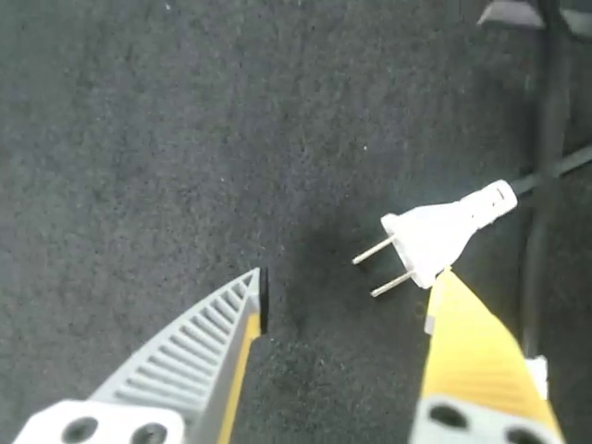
Seen from the camera, the spot at pixel (x=349, y=427) lies at a depth of 14.8 centimeters.
The distance between the lens and the loose plug located at (x=435, y=237) is 12.8 centimeters.
The spot at pixel (x=131, y=274) lies at a distance from the loose plug located at (x=435, y=237) of about 10.0 centimeters.
Looking through the camera, the spot at pixel (x=548, y=310) is about 13.8 centimeters away.
The camera's distance to the spot at pixel (x=131, y=274) comes out to 14.4 centimeters.
